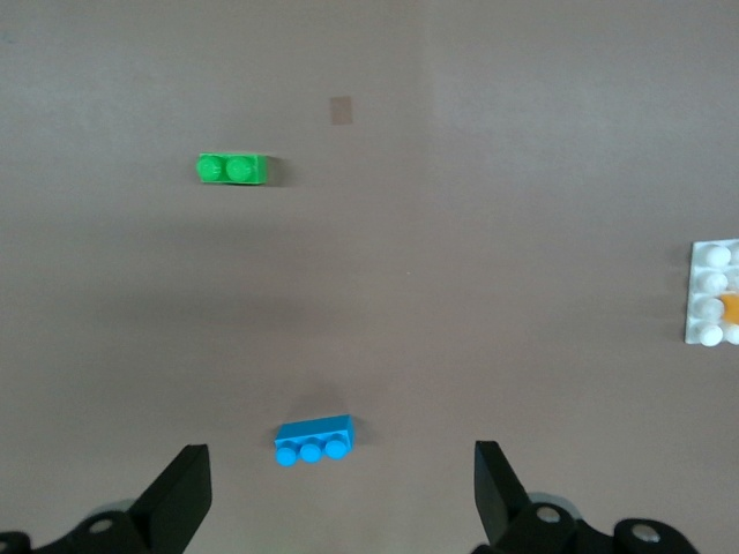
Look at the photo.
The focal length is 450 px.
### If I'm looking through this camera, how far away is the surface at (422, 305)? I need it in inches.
The depth is 21.7 in.

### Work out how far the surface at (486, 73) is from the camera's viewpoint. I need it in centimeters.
The depth is 48.4 cm.

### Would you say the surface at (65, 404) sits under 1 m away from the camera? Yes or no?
Yes.

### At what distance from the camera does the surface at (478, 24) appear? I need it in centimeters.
About 47.2 cm.

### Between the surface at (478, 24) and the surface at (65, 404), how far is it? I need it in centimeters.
Roughly 70.2 cm in a straight line.

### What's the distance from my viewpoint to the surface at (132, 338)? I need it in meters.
The depth is 0.575 m.

